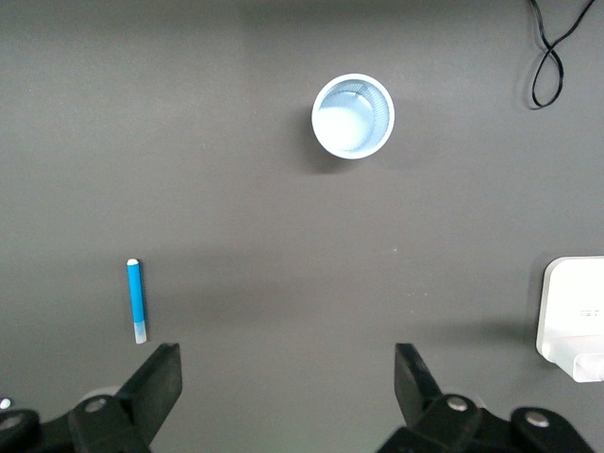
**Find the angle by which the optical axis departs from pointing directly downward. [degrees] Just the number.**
12

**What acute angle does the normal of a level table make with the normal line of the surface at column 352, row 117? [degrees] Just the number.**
4

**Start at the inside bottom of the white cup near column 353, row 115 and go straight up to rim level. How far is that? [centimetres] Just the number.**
8.8

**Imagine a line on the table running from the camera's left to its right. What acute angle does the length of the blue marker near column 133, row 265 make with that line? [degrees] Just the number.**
88

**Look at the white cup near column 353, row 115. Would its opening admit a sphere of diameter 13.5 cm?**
No

